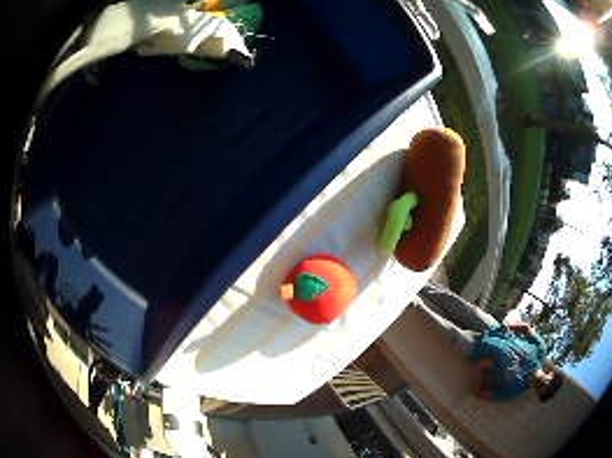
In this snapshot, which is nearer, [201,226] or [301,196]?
[301,196]

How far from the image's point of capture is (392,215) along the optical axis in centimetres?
18.9

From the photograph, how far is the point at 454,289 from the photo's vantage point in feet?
7.449

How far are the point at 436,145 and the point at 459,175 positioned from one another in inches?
1.90

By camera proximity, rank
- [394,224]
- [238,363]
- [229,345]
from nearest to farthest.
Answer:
[394,224], [229,345], [238,363]

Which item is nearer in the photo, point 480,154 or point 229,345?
point 229,345

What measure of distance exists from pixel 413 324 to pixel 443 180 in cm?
182.2

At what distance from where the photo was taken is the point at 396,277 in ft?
1.021

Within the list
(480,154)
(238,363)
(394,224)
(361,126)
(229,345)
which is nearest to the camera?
(361,126)

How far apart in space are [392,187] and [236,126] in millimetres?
213

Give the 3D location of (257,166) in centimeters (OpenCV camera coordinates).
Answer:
(-4.6, -5.7, 15.5)

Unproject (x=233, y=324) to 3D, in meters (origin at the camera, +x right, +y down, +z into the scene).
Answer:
(-0.102, 0.131, 0.218)

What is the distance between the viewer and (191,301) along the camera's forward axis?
85mm

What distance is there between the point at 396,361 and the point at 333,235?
194.1 centimetres

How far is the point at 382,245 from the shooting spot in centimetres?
20.1

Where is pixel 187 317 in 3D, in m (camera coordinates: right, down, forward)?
(-0.071, 0.052, 0.086)

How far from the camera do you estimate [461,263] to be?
79.25 inches

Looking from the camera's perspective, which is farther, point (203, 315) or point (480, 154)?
point (480, 154)

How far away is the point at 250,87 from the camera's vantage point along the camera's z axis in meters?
0.126

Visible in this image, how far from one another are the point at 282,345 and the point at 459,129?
2.189 metres

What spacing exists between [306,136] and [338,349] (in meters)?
0.401

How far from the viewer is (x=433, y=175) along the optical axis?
0.549 feet

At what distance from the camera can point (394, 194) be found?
234mm
